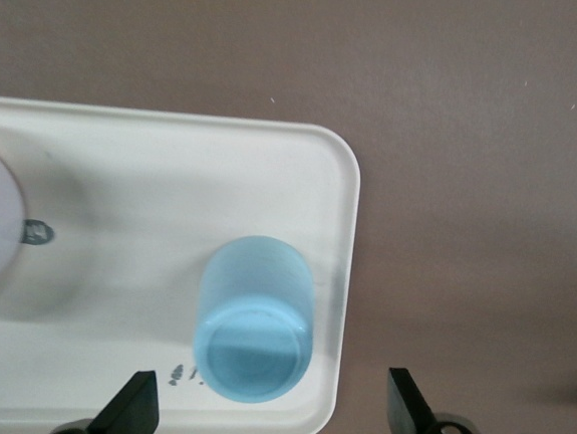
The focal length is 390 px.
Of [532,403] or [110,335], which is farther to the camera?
[532,403]

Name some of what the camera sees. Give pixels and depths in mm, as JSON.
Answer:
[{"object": "blue cup", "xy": [253, 331], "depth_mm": 172}]

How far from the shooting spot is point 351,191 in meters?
0.25

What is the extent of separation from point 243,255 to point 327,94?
11.1 centimetres

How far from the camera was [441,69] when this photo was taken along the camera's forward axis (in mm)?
243

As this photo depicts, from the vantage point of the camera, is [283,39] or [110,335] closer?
[283,39]

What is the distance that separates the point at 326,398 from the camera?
27.4cm

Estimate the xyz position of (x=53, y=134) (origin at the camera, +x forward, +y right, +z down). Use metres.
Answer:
(0.231, -0.137, -0.048)

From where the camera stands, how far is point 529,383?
0.29m

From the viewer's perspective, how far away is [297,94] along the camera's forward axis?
0.785 ft

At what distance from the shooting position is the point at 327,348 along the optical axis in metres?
0.27

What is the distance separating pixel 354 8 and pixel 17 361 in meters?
0.31

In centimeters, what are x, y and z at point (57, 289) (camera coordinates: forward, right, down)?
(24.8, -14.7, 4.6)

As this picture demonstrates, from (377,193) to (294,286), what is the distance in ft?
0.30

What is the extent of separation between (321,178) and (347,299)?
8.6 centimetres

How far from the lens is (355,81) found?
0.789ft

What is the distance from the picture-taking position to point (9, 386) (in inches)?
10.11
